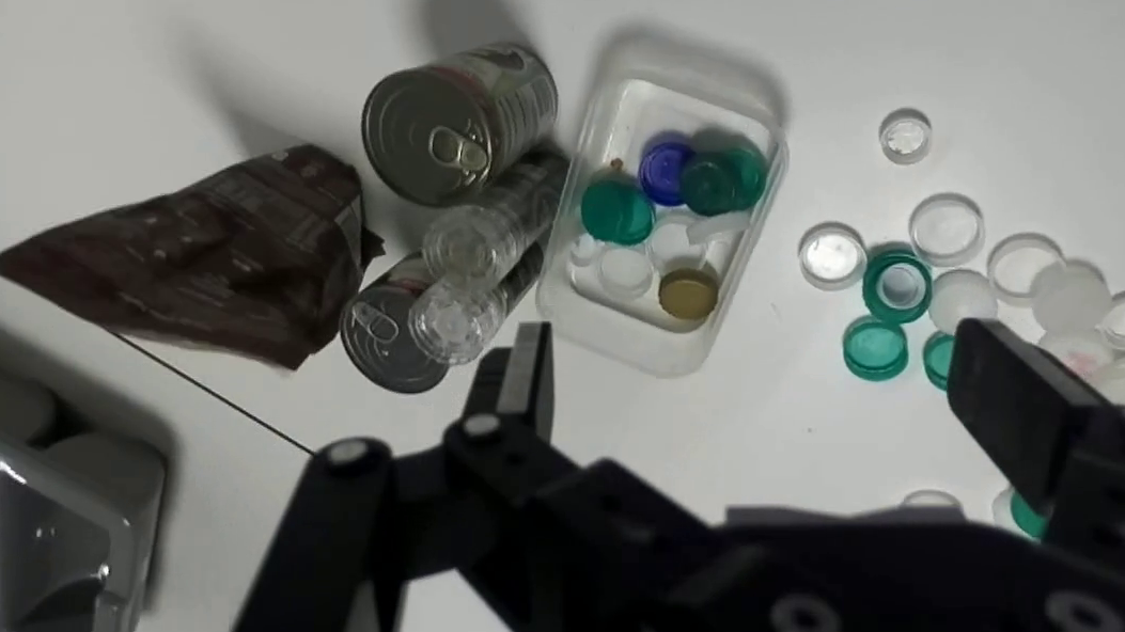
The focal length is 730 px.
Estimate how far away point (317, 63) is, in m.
0.501
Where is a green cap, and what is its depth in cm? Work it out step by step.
Position in the image: (875, 340)
Edge pixels: (843, 349), (907, 349)
Apparent size = 907 - 843 = 64 px
True size: about 3.9 cm
Depth = focal length * true size / apparent size = 730 * 3.9 / 64 = 44.5 cm
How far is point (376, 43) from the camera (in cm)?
48.3
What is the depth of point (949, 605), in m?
0.077
